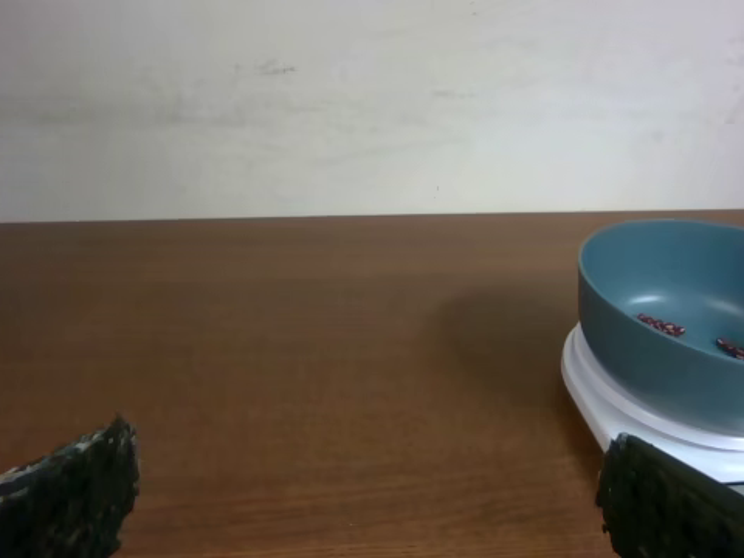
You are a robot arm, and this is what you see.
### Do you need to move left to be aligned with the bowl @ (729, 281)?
no

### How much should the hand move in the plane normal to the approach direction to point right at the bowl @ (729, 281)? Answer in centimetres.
right by 25.4, then down by 8.7

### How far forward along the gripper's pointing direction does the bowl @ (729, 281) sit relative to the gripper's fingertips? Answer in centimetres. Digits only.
25.3

